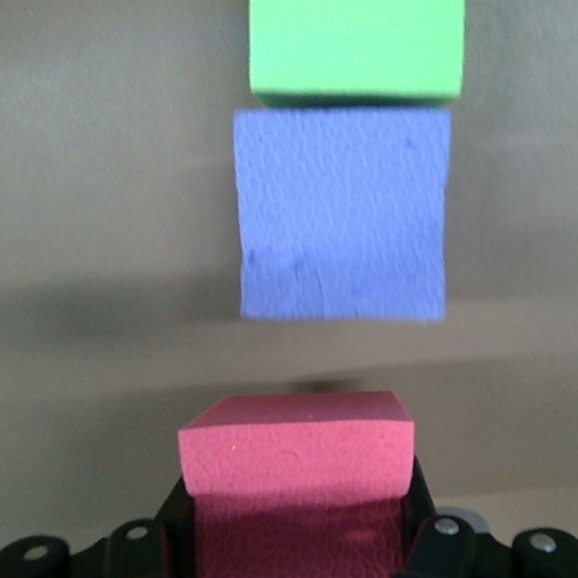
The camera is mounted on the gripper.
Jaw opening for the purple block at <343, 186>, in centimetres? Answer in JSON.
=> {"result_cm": 5.7}
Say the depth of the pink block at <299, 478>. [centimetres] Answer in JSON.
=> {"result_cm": 12.5}
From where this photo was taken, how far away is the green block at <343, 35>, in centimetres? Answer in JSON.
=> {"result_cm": 13.6}
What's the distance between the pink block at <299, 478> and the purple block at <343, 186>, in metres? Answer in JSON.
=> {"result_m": 0.077}
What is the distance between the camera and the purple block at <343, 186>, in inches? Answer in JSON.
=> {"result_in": 5.6}
